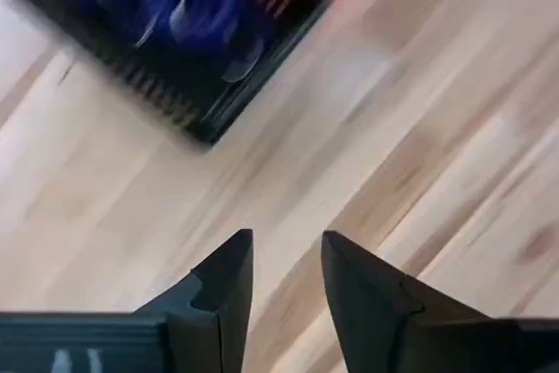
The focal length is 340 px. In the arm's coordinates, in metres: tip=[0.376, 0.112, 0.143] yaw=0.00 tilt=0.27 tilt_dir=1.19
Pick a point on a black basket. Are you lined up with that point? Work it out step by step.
Black basket: at (178, 63)
Spot straight below the gripper: (258, 198)
Gap right in the picture ≈ -0.053 m
Gap up in the picture ≈ 0.090 m
Picture right, in the arm's axes = (cos(yaw), sin(yaw)) = (cos(0.00), sin(0.00)) = (1.000, 0.000)
Picture up, in the arm's axes = (-sin(yaw), cos(yaw)) = (0.000, 1.000)
Move = gap right · picture right + gap up · picture up = -0.053 · (1.000, 0.000) + 0.090 · (0.000, 1.000) = (-0.053, 0.090) m
Goal = tip + move = (0.376, 0.112) + (-0.053, 0.090) = (0.323, 0.202) m
Distance to move = √((-0.053)² + 0.090²) = 0.104 m
Lined up (within 0.02 m)? 0.104 ≥ 0.02, so no
